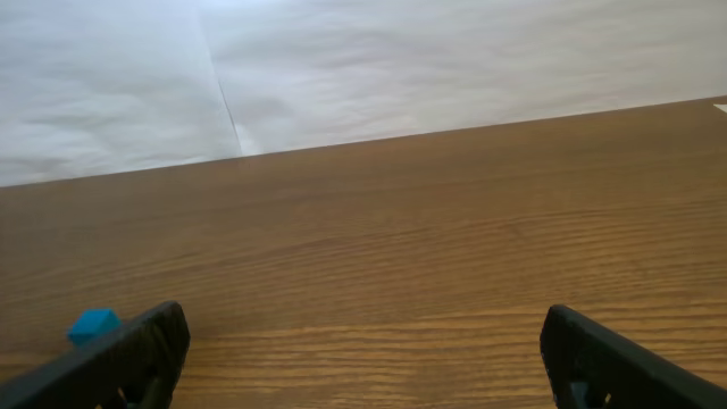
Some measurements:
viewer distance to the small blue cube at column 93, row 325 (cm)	31.7
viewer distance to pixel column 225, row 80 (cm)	57.9
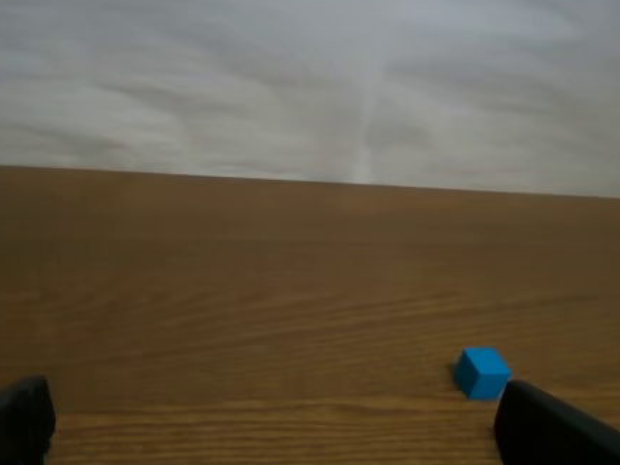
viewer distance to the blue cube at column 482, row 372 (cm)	34.3
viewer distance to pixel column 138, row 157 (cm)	59.6
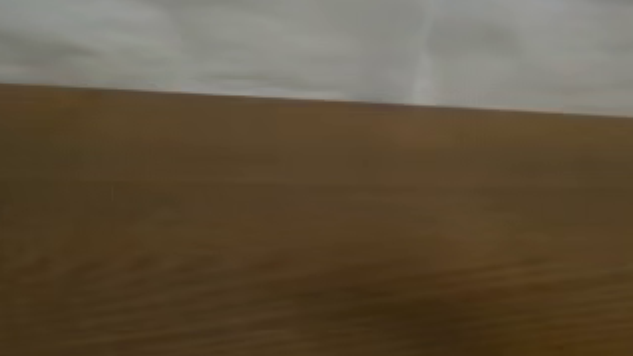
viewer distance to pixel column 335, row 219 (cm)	47.1
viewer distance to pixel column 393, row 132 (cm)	61.7
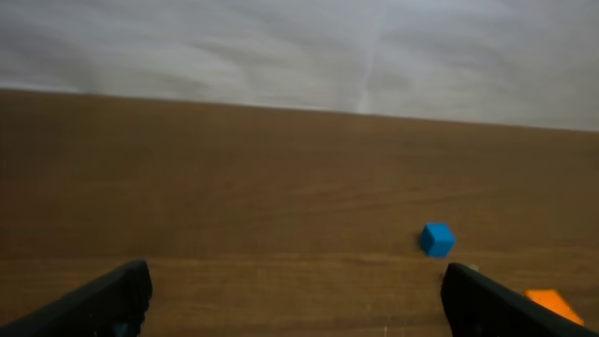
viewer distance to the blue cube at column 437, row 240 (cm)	33.8
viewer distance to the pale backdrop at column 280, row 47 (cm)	57.2
